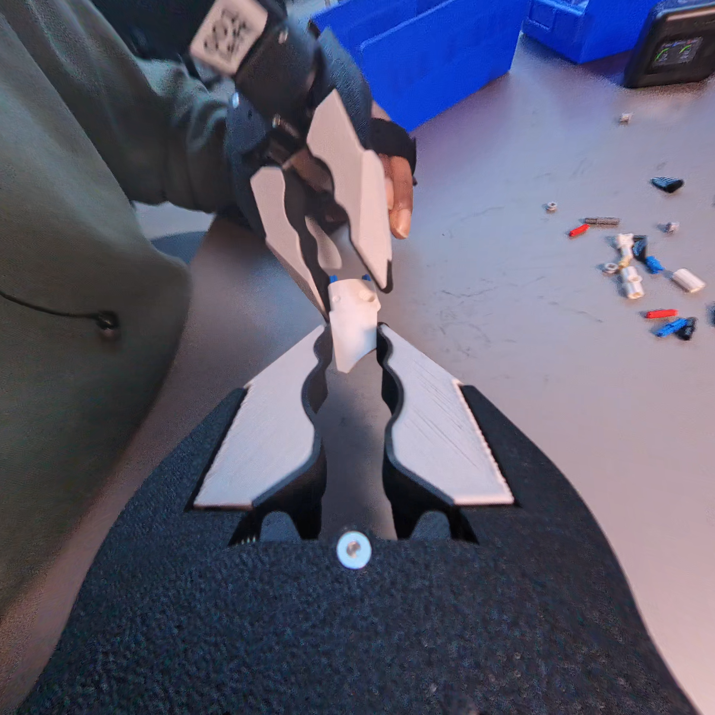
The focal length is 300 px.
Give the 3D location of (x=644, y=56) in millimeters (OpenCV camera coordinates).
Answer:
(307, -322, 321)

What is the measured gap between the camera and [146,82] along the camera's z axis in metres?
0.291

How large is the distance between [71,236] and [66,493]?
0.166 meters

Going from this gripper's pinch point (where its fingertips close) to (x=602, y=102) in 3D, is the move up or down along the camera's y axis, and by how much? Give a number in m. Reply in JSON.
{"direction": "up", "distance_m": 0.277}

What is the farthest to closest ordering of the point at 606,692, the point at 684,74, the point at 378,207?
the point at 684,74, the point at 378,207, the point at 606,692

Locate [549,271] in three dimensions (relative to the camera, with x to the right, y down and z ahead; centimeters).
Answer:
(14.7, -6.6, 23.0)

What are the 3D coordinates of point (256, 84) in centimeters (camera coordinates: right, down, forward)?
(-5.8, -15.8, 17.3)

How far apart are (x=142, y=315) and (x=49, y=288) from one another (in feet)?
0.187

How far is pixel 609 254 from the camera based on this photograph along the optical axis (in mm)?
227

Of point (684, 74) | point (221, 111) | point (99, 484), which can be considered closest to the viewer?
point (99, 484)

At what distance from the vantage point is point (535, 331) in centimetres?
20.5

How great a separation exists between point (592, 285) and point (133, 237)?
0.359m

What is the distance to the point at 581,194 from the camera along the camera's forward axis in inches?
10.57

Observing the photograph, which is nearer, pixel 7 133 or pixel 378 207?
pixel 378 207

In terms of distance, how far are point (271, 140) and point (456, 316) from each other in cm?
16.4

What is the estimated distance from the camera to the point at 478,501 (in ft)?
0.208

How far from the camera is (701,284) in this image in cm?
19.2

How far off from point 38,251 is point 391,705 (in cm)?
27.0

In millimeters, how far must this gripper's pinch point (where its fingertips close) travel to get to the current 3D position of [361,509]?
100

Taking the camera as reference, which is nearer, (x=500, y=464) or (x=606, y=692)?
(x=606, y=692)

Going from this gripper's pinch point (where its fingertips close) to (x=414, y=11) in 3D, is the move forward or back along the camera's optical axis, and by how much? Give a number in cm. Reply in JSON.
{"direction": "forward", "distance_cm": 31.7}

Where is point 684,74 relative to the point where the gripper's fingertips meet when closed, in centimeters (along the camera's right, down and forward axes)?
(35.1, -28.9, 16.9)

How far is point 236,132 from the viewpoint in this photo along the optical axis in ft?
0.600

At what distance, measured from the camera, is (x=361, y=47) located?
0.949 feet

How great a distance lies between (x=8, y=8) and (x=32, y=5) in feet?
0.062

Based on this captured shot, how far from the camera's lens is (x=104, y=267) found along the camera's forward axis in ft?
0.713
